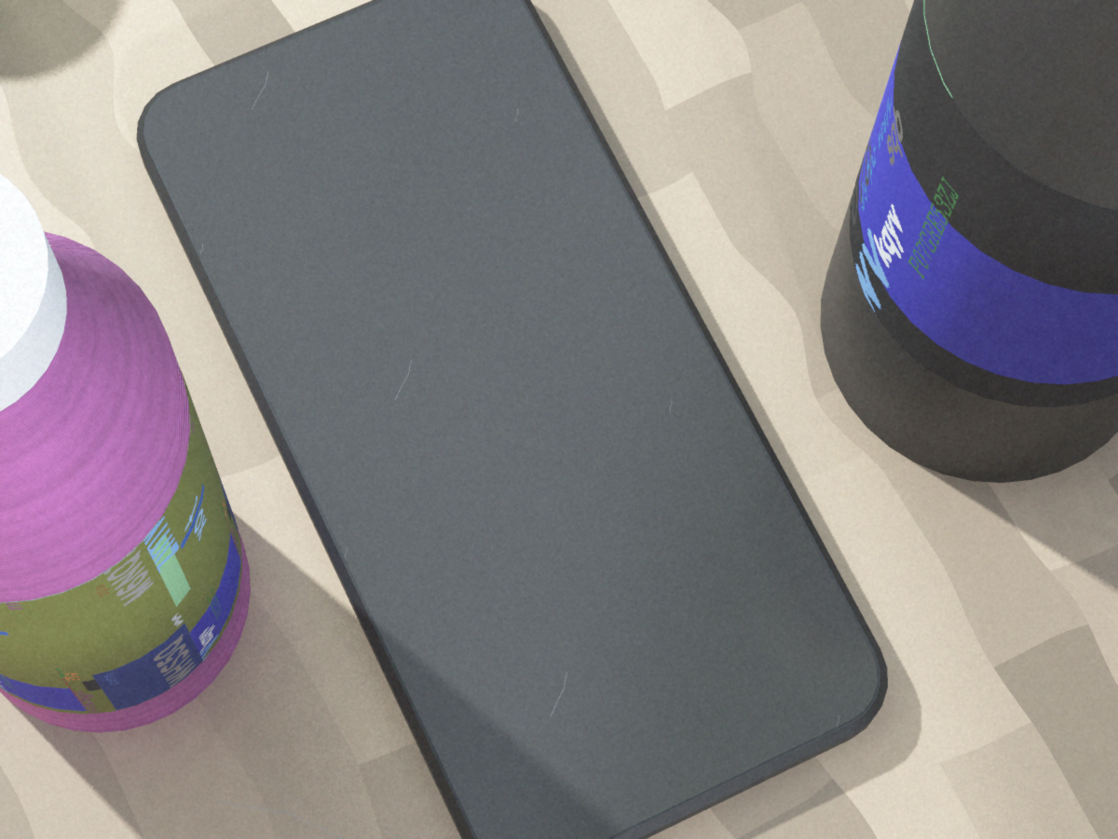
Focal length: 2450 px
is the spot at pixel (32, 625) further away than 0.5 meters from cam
no
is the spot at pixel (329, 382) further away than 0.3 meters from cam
yes
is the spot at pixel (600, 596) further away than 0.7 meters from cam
no
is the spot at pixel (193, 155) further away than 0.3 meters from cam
yes
